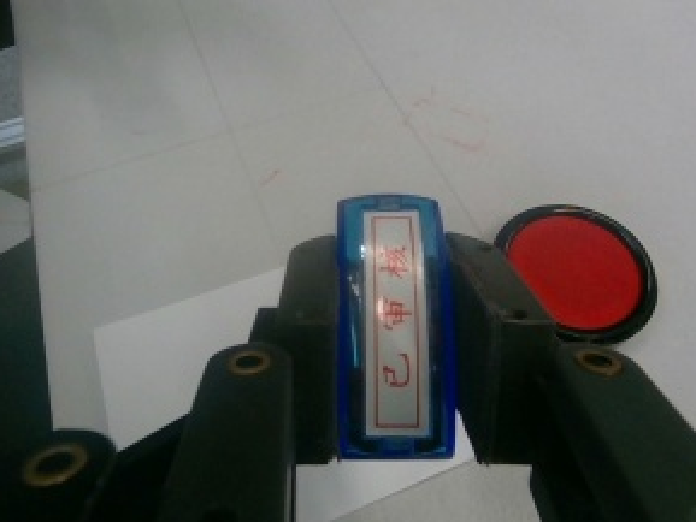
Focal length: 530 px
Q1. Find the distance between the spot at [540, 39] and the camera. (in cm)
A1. 32.1 centimetres

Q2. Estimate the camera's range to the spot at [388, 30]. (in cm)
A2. 32.7 centimetres

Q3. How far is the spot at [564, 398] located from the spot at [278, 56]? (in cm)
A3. 29.4 centimetres

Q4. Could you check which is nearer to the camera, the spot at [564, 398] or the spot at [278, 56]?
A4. the spot at [564, 398]

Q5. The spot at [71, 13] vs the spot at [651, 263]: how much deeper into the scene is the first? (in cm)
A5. 11.5 centimetres

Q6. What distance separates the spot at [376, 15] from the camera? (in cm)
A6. 33.4 centimetres

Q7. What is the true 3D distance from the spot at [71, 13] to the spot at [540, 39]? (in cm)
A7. 30.4 centimetres

